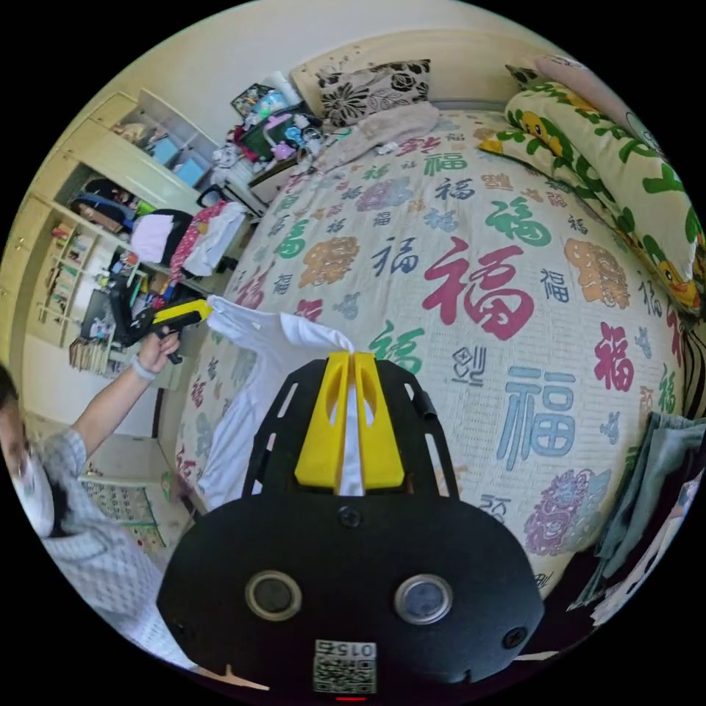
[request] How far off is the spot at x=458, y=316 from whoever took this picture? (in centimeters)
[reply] That's 32.2 cm.
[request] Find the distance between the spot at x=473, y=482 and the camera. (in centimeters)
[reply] Close to 24.9 cm.
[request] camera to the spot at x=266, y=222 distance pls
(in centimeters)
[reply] Somewhere near 74.8 cm.
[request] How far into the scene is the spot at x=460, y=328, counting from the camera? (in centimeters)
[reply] The depth is 31.6 cm.
